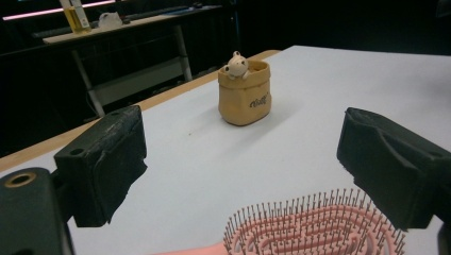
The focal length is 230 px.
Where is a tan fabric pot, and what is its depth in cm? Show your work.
Position in the image: (245, 94)
Edge pixels: (219, 92), (269, 92)
Span in pixels = 269 - 219 = 50 px
Real span ~ 7.5 cm
Depth = focal length * real span / span in pixels = 230 * 7.5 / 50 = 34.5 cm
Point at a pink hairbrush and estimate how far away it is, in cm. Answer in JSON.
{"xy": [332, 224], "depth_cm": 18.4}
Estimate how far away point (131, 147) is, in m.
0.085
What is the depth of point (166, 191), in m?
0.255
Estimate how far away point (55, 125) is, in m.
1.416
